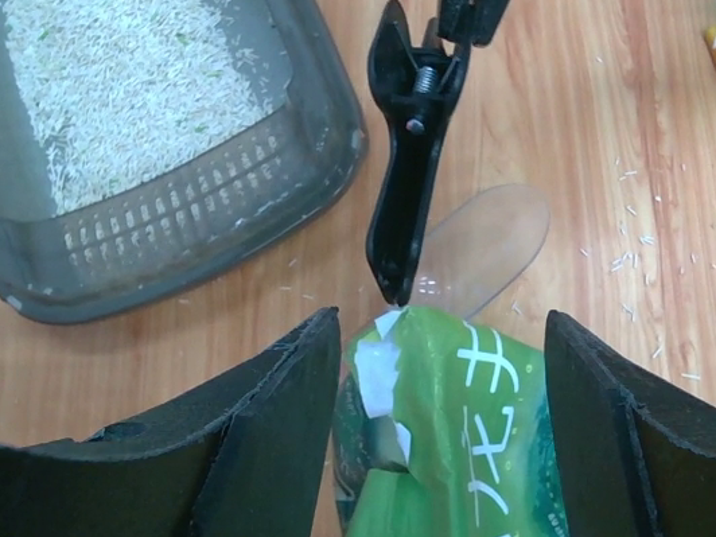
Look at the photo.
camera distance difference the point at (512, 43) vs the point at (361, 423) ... 153 millimeters
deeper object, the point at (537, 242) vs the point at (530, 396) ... the point at (537, 242)
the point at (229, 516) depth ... 78 millimeters
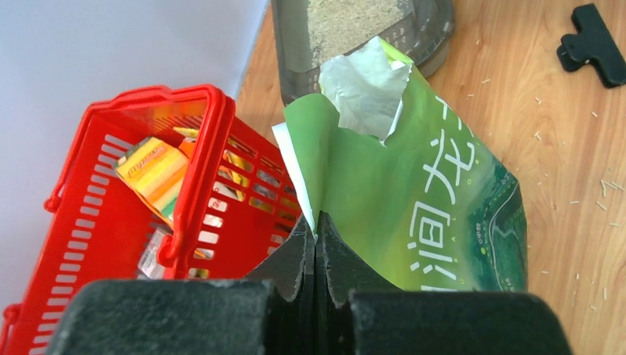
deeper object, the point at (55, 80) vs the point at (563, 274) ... the point at (55, 80)
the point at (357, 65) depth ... 209 millimeters
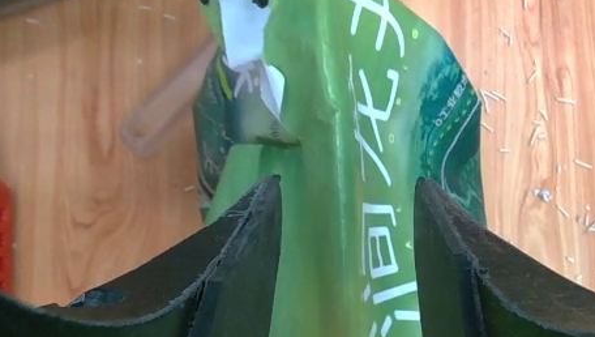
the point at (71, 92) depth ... 379 millimeters
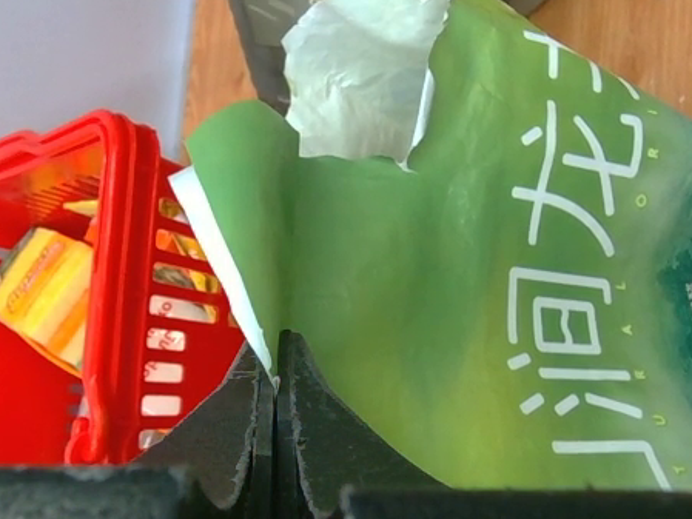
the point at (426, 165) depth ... 170 millimeters
